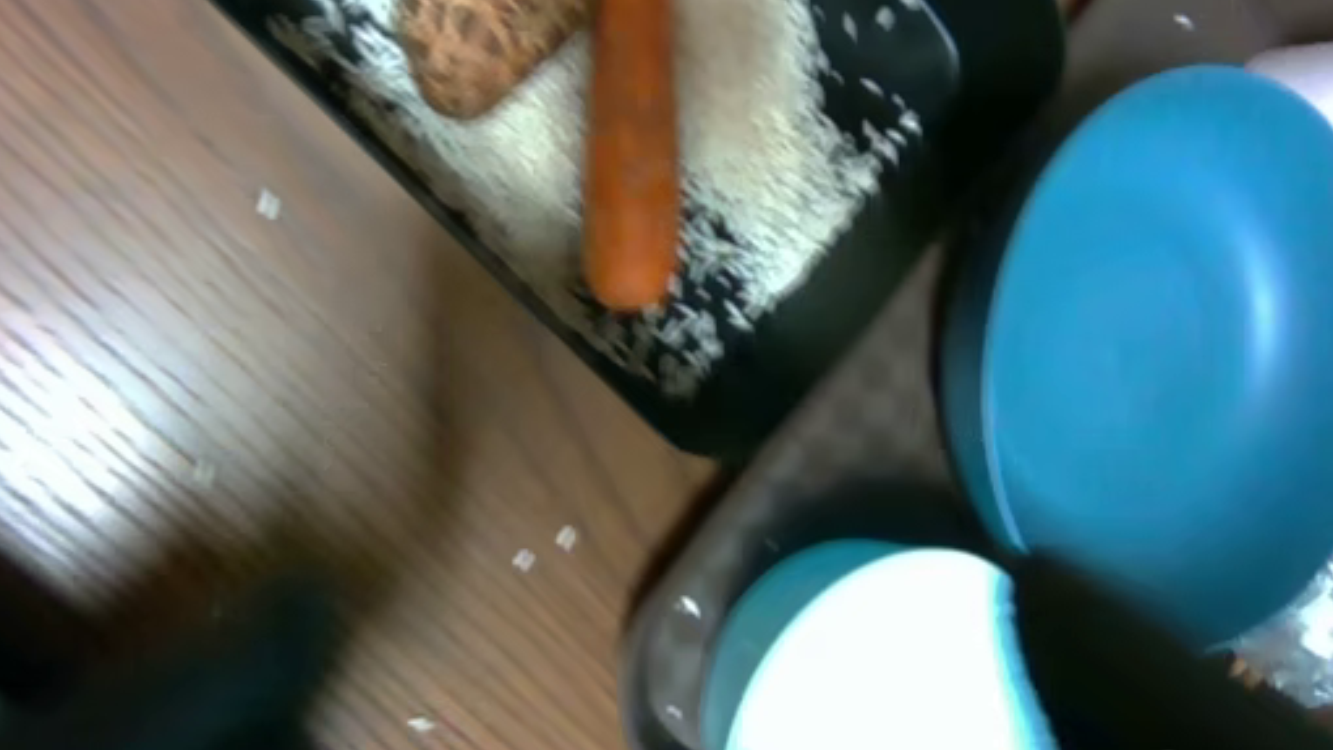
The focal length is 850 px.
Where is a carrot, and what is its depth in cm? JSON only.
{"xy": [633, 184], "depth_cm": 23.2}
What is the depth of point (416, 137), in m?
0.23
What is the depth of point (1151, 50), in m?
0.34
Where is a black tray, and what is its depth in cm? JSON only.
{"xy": [968, 56], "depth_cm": 29.6}
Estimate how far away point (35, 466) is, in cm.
21.1
